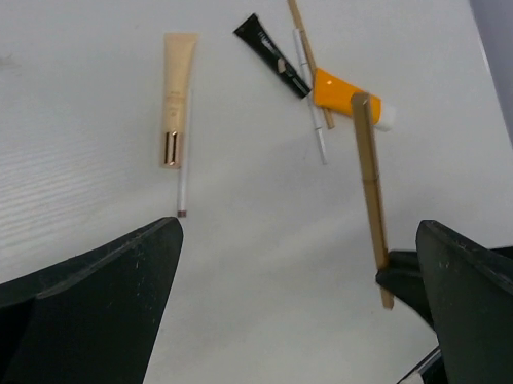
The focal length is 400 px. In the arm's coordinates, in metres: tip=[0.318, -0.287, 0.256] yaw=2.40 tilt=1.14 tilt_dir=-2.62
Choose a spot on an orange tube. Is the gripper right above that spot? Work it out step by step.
Orange tube: pixel (332, 92)
Where the gripper would land: (153, 237)
Error right in the picture ≈ 0.171 m
Error up in the picture ≈ 0.161 m
Picture right, in the arm's axes = (cos(yaw), sin(yaw)) = (cos(2.40), sin(2.40)) = (-0.737, 0.675)
Picture up, in the arm's axes = (-sin(yaw), cos(yaw)) = (-0.675, -0.737)
Move = error right × picture right + error up × picture up = 0.171 × (-0.737, 0.675) + 0.161 × (-0.675, -0.737) = (-0.235, -0.003) m
Goal = tip + move = (0.318, -0.287) + (-0.235, -0.003) = (0.083, -0.290) m
Length of the move = √((-0.235)² + (-0.003)²) = 0.235 m
Lined up (within 0.02 m)? 0.235 ≥ 0.02, so no
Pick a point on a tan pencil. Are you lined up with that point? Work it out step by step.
Tan pencil: pixel (293, 7)
Where the gripper would land: (153, 237)
Error right in the picture ≈ 0.125 m
Error up in the picture ≈ 0.254 m
Picture right, in the arm's axes = (cos(yaw), sin(yaw)) = (cos(2.40), sin(2.40)) = (-0.737, 0.675)
Picture up, in the arm's axes = (-sin(yaw), cos(yaw)) = (-0.675, -0.737)
Move = error right × picture right + error up × picture up = 0.125 × (-0.737, 0.675) + 0.254 × (-0.675, -0.737) = (-0.264, -0.103) m
Goal = tip + move = (0.318, -0.287) + (-0.264, -0.103) = (0.054, -0.390) m
Length of the move = √((-0.264)² + (-0.103)²) = 0.283 m
Lined up (within 0.02 m)? 0.283 ≥ 0.02, so no
